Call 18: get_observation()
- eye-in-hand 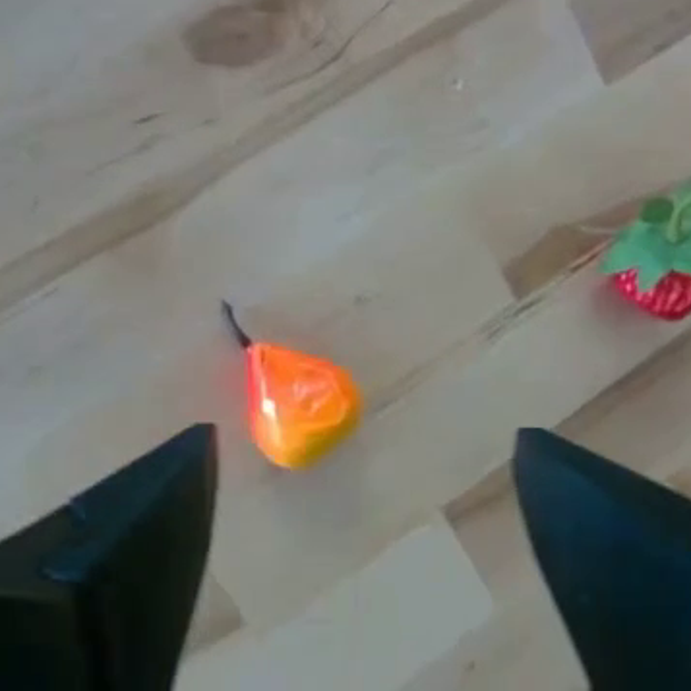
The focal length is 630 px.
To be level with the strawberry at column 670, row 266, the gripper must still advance 9.0 centimeters.
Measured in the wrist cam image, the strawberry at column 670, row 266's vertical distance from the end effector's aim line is 1.4 centimeters up.
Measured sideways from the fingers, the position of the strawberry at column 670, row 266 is 10.0 centimeters right.
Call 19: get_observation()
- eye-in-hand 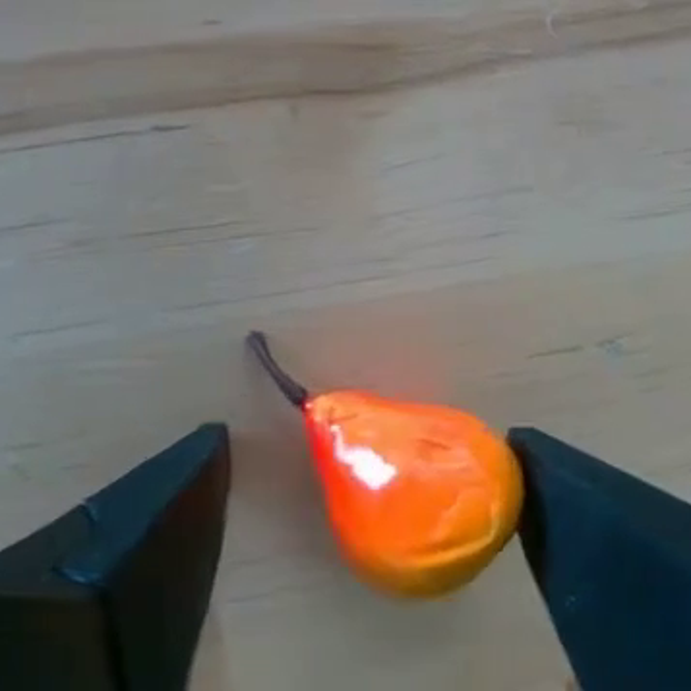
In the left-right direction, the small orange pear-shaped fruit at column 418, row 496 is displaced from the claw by 0.6 centimeters right.
